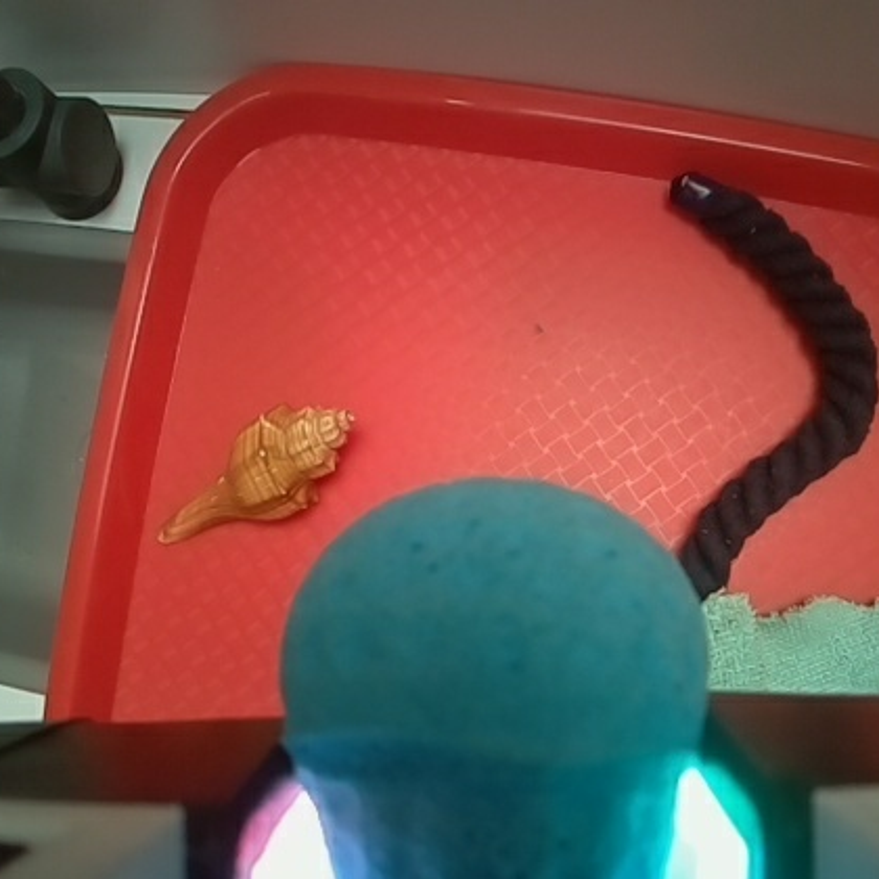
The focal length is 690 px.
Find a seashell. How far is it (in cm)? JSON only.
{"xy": [283, 451], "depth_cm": 22.1}
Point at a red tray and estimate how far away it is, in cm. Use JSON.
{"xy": [451, 260], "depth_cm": 24.4}
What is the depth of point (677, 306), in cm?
23.8
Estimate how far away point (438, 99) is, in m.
0.234
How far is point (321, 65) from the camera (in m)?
0.237
